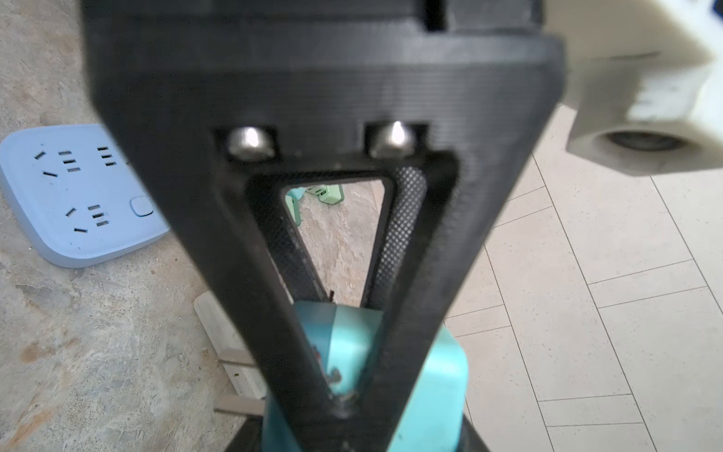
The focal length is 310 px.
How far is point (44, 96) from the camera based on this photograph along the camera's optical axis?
0.853ft

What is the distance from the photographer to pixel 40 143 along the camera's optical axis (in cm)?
21.8

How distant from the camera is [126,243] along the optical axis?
0.242 m

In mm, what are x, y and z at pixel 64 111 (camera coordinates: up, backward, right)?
(96, -269, -268)

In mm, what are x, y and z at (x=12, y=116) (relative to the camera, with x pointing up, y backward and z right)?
(82, -236, -279)

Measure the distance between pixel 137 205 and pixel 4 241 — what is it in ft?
0.270

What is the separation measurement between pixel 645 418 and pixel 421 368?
63.0cm

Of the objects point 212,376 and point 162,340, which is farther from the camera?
point 212,376

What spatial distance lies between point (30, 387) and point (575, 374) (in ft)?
2.204

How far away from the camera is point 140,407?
0.240 m

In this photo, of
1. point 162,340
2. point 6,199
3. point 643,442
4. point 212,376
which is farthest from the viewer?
point 643,442

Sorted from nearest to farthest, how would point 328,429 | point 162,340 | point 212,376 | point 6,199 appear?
point 328,429 < point 6,199 < point 162,340 < point 212,376

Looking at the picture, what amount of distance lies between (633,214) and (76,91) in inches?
29.23

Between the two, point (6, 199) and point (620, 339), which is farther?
point (620, 339)

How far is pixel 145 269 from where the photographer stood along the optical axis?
11.00 inches

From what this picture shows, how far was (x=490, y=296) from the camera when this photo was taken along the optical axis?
0.600 m

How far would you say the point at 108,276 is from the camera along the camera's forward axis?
0.833ft

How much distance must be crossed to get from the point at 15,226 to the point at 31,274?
1.38 inches

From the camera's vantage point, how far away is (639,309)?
493mm

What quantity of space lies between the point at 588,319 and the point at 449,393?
0.586m

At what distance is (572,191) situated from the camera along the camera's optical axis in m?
0.557

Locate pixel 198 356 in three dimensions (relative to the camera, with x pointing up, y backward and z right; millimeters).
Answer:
(-118, -292, -159)

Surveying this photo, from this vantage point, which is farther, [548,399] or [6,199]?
[548,399]
